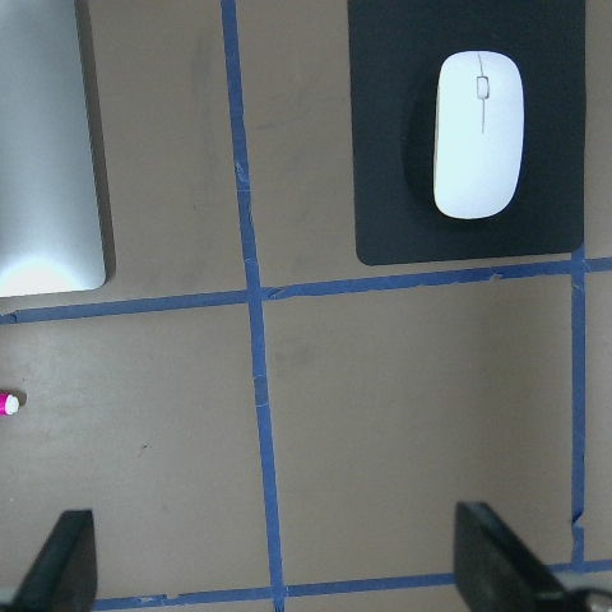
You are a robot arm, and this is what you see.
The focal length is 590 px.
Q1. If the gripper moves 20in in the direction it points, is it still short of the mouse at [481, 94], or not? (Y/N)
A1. N

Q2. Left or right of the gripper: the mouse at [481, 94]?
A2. right

